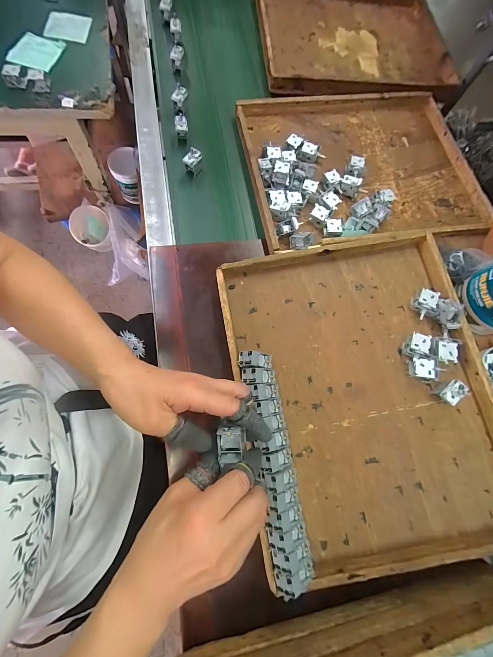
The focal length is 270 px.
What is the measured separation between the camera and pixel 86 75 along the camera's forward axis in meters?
0.58

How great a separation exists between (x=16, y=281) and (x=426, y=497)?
0.60 meters

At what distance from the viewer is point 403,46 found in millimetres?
688

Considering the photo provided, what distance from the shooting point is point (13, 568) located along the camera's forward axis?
0.585 feet

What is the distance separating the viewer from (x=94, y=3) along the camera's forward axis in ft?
2.10

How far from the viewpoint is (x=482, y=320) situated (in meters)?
0.46

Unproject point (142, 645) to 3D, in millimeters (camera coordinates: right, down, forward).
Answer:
(-76, 232, 199)

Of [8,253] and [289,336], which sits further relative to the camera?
[289,336]

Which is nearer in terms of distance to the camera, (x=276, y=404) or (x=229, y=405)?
(x=229, y=405)

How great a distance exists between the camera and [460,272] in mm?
482

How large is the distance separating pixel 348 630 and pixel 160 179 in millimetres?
782

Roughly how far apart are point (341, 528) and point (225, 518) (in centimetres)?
28.3

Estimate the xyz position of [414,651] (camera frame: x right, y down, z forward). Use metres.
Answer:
(0.184, 0.354, 0.294)

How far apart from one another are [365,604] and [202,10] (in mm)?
1297

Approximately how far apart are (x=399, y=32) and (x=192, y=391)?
101.2 centimetres

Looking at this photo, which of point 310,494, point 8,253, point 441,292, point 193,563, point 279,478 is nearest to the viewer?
point 193,563

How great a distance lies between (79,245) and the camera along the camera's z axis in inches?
50.41

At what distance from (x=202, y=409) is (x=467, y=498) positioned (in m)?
0.43

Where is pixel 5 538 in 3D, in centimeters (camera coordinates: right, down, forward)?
(-15.6, 13.7, 17.8)

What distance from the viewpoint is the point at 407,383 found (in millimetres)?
447

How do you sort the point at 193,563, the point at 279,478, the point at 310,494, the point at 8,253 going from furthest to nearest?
the point at 310,494, the point at 279,478, the point at 8,253, the point at 193,563

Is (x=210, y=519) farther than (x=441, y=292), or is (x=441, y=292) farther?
(x=441, y=292)

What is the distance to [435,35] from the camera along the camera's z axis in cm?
67.7
